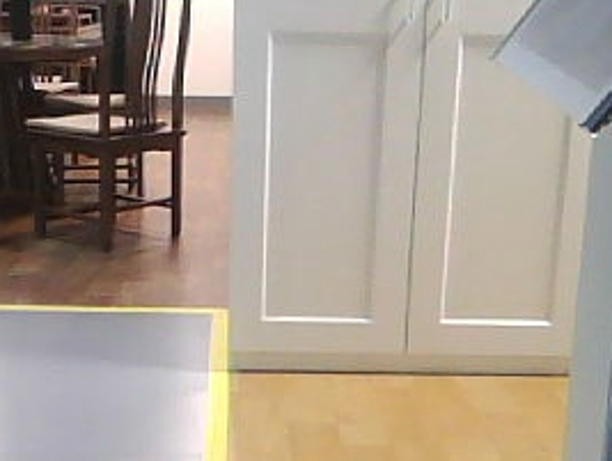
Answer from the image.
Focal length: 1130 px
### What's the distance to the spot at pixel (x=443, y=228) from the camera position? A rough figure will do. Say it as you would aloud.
Two hundred sixty-seven centimetres

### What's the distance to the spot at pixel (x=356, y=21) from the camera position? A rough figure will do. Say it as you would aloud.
Two hundred fifty-six centimetres

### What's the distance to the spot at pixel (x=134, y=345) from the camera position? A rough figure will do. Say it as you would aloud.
Two hundred ninety-six centimetres

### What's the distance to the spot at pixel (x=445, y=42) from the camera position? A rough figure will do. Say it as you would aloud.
Two hundred fifty-eight centimetres

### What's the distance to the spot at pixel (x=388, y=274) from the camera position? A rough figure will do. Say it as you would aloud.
Two hundred sixty-eight centimetres

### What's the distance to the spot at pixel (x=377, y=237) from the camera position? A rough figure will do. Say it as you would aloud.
Two hundred sixty-seven centimetres

